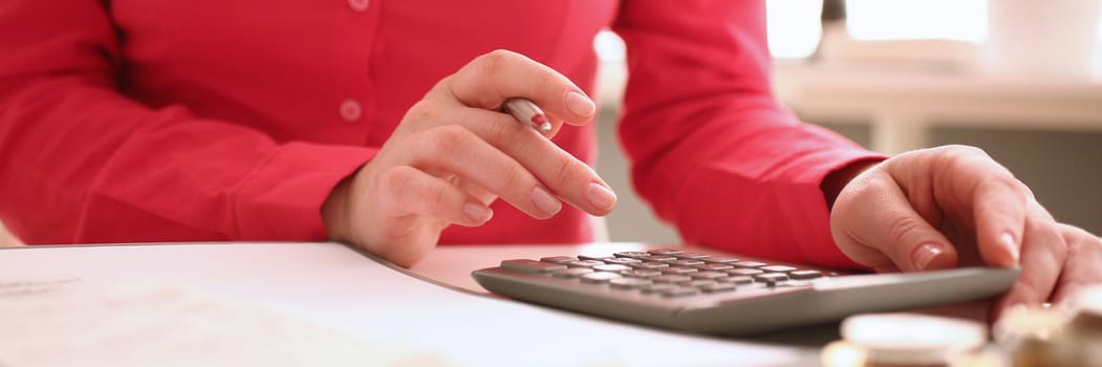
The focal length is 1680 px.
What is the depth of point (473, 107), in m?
0.72
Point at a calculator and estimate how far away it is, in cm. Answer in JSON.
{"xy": [728, 287], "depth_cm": 56.3}
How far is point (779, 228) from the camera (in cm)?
81.4
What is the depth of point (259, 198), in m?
0.77
